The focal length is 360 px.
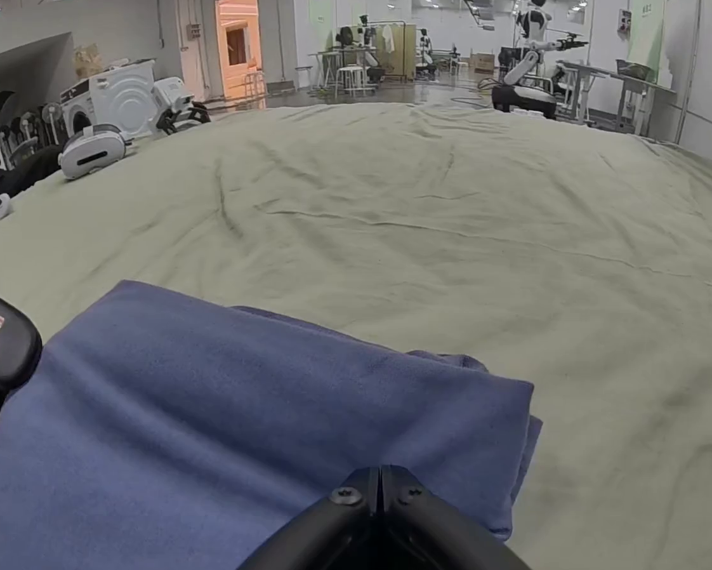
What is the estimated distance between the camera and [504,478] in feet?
0.338

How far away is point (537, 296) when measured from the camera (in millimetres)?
211

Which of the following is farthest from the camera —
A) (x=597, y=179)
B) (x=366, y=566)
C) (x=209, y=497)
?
(x=597, y=179)

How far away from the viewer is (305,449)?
11.7cm

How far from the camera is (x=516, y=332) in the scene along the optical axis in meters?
0.187

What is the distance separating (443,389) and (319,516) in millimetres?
66

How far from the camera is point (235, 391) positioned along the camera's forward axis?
0.126m

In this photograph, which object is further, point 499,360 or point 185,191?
point 185,191

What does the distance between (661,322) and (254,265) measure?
290 mm

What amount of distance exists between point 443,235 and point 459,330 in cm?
11.0

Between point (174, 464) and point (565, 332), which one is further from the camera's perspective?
point (565, 332)

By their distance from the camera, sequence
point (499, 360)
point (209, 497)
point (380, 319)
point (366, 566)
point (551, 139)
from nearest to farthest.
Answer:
point (366, 566) → point (209, 497) → point (499, 360) → point (380, 319) → point (551, 139)

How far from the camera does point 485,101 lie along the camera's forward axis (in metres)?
4.217

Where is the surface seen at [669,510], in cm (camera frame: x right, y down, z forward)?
(13.1, 9.4, 9.1)

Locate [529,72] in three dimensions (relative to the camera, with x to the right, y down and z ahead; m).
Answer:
(1.831, -2.389, 3.235)

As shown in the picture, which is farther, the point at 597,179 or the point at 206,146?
the point at 206,146

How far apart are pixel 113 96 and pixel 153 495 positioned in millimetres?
2855

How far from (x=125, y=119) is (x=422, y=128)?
2.514 metres

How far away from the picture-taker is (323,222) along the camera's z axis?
1.007ft

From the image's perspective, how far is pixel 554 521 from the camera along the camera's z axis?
102 millimetres

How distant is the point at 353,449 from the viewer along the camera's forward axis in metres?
0.115

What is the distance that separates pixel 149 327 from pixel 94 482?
72 millimetres

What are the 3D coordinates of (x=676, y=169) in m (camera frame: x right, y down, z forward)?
(0.621, -0.246, 0.501)
